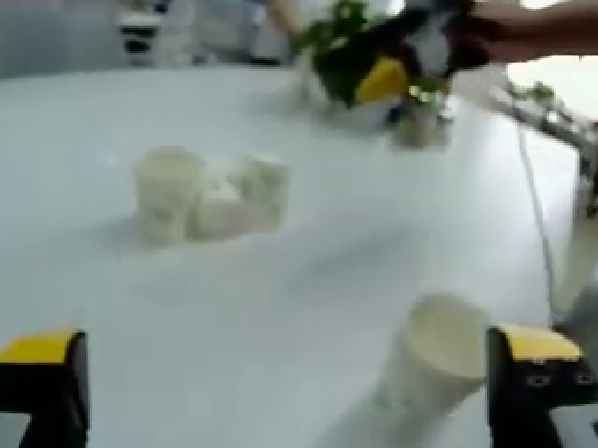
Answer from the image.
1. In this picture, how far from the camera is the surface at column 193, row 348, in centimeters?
Around 28.0 cm.
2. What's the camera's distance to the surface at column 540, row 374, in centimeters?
Roughly 8.0 cm.
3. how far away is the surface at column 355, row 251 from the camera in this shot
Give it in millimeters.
Looks like 448 mm.
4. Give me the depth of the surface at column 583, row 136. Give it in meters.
Roughly 2.422 m from the viewpoint.
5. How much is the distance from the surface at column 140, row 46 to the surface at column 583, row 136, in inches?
Best guess: 139.6 in.
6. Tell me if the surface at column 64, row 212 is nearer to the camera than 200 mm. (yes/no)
no
